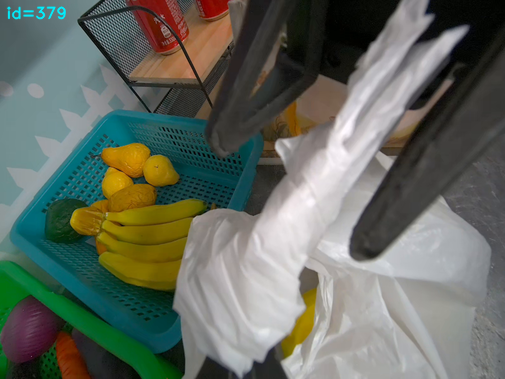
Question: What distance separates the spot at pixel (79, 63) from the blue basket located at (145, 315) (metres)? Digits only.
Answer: 0.44

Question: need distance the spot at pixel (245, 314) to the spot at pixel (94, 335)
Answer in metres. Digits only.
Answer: 0.23

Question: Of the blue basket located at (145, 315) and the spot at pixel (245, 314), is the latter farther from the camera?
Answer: no

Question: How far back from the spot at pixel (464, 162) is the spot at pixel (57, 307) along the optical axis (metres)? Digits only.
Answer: 0.18

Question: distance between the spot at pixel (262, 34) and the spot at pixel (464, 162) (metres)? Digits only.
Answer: 0.06

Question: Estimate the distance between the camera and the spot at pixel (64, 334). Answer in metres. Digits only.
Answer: 0.29

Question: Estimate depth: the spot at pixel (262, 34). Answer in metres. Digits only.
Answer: 0.06

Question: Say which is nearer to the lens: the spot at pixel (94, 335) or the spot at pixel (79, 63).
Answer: spot at pixel (94, 335)

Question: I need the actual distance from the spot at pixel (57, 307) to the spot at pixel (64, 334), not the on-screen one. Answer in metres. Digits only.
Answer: 0.11

